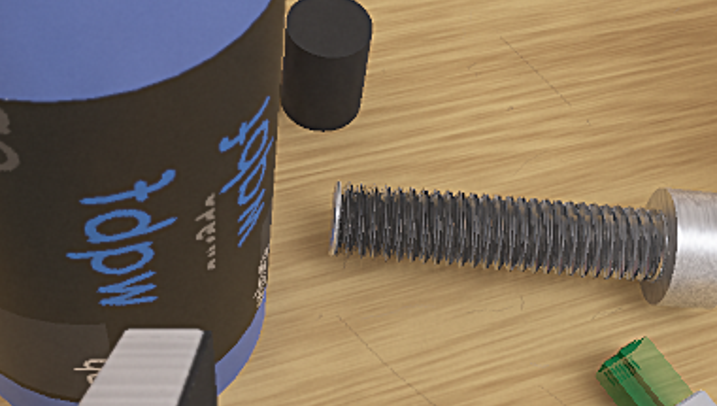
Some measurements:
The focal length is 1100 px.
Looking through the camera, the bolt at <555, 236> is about 21.8 centimeters away.
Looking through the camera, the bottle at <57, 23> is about 11.5 centimeters away.
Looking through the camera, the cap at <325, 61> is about 23.0 centimeters away.
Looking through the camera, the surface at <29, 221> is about 14.5 centimeters away.
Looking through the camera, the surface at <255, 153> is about 15.9 centimeters away.
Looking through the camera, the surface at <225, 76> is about 13.6 centimeters away.
